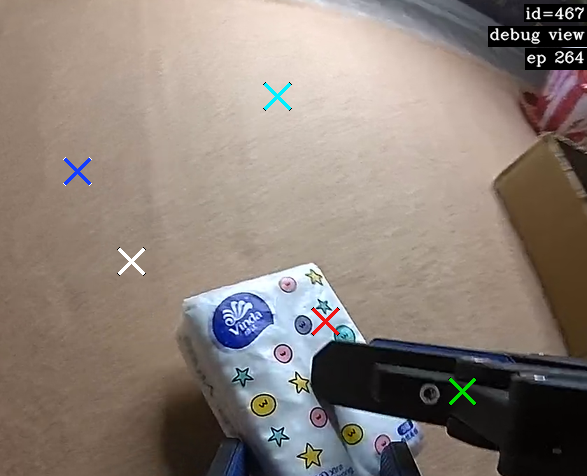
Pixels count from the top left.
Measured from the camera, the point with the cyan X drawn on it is 10.4 inches away.
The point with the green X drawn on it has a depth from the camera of 3.0 inches.
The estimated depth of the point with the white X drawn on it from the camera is 6.4 inches.
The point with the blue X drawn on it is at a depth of 7.0 inches.
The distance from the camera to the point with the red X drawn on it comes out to 5.0 inches.
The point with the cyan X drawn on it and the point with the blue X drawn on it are 5.3 inches apart.
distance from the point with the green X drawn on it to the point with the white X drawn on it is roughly 5.2 inches
